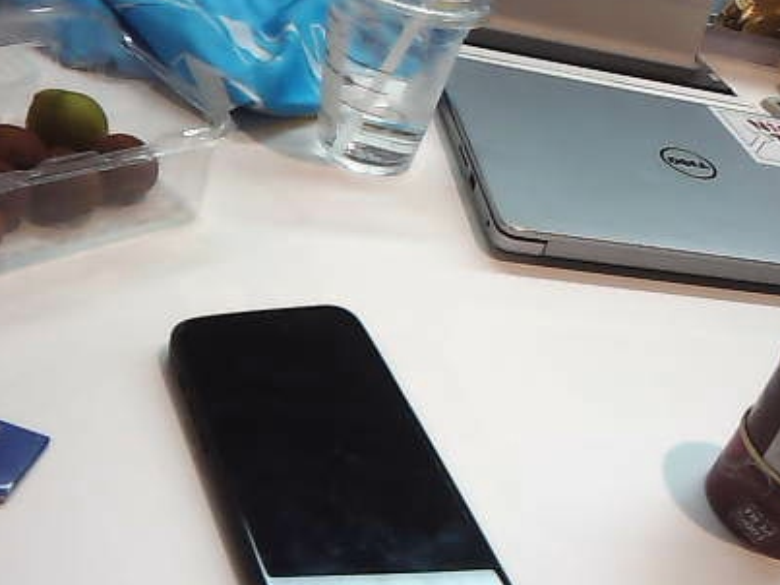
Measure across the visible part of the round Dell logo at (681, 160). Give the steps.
True size ≈ 4.2 cm
Edge pixels: (658, 151), (717, 175)
Apparent size = √((717 − 658)² + (175 − 151)²) = 64 px
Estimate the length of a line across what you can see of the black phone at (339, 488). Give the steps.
True size ≈ 8.3 cm
Edge pixels: (221, 532), (435, 453)
Apparent size = √((435 − 221)² + (532 − 453)²) = 228 px
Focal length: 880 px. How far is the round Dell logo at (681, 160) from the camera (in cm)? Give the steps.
Distance = focal length × true size / apparent size = 880 × 4.2 / 64 = 57.8 cm
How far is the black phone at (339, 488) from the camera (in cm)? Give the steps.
Distance = focal length × true size / apparent size = 880 × 8.3 / 228 = 32.0 cm
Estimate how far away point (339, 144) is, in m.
0.504
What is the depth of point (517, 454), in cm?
36.1
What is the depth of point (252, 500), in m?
0.295
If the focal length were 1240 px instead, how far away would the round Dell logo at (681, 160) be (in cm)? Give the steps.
Distance = focal length × true size / apparent size = 1240 × 4.2 / 64 = 81.4 cm
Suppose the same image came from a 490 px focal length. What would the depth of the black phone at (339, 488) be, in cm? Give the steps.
Distance = focal length × true size / apparent size = 490 × 8.3 / 228 = 17.8 cm
